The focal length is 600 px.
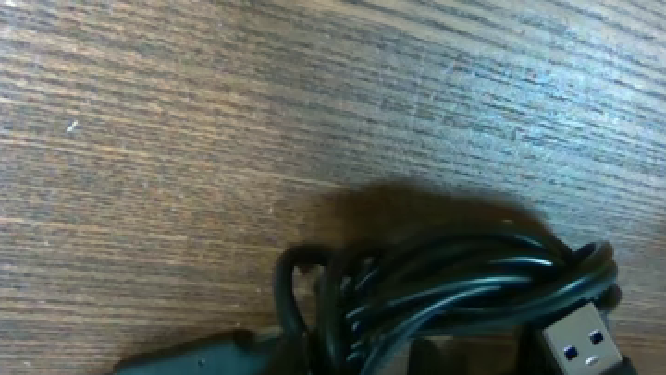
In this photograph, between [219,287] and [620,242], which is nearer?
[219,287]

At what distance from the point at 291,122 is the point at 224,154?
13 mm

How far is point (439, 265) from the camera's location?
11.2cm

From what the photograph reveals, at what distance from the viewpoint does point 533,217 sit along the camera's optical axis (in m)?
0.14

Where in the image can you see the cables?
[457, 283]

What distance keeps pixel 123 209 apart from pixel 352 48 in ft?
0.16

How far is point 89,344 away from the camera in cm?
11.5

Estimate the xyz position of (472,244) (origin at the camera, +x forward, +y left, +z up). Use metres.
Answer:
(0.114, -0.027, -0.011)

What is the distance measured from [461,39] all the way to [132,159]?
65mm

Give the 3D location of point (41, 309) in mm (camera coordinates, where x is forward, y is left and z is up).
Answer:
(109, 51, -21)

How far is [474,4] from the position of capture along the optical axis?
11.4cm

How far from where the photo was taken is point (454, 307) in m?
0.11

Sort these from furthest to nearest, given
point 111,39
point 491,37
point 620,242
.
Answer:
point 620,242 → point 491,37 → point 111,39

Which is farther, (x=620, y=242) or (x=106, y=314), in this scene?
(x=620, y=242)

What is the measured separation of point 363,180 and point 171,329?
47 mm

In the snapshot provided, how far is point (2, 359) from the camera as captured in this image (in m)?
0.11

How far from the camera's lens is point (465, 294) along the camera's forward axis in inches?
4.29

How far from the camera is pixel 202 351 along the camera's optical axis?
119 millimetres
